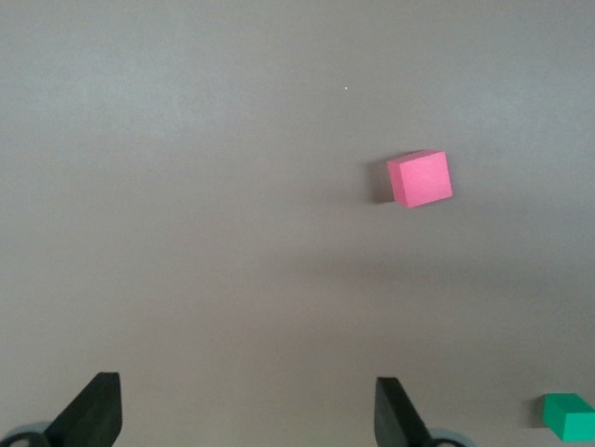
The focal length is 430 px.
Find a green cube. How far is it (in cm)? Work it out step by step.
Location: (570, 417)
Edge pixels: (570, 393), (570, 441)
Apparent span = 441 − 393 = 48 px
Actual span ≈ 7.1 cm
Distance = focal length × actual span ÷ apparent span = 430 × 7.1 ÷ 48 = 63.6 cm
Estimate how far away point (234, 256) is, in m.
0.634
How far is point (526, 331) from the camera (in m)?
0.664
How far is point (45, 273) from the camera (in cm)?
63.8
